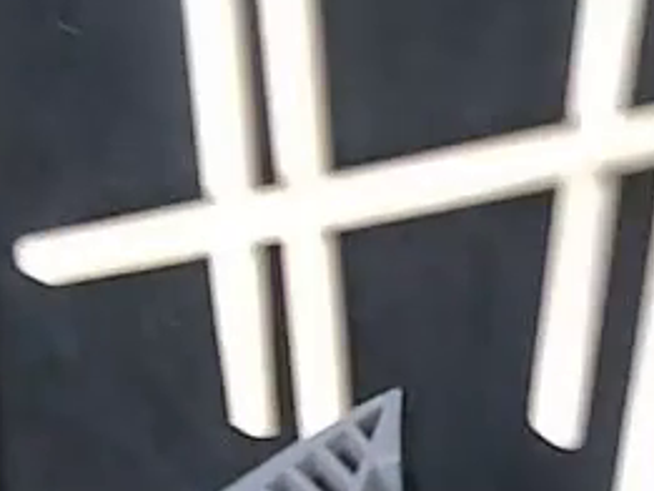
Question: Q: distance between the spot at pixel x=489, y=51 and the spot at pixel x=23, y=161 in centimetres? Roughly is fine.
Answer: 7 centimetres

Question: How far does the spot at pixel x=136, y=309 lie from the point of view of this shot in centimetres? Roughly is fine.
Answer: 16 centimetres

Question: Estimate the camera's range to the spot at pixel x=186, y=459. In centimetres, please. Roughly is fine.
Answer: 17 centimetres

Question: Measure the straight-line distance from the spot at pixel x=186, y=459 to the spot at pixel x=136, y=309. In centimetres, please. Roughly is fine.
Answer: 2 centimetres

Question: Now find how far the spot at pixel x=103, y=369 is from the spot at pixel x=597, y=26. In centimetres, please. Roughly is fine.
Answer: 8 centimetres

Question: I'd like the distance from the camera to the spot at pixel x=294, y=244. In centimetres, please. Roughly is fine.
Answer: 16 centimetres

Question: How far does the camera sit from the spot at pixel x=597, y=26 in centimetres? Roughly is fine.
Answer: 15 centimetres

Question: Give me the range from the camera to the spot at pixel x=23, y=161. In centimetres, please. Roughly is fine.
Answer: 16 centimetres

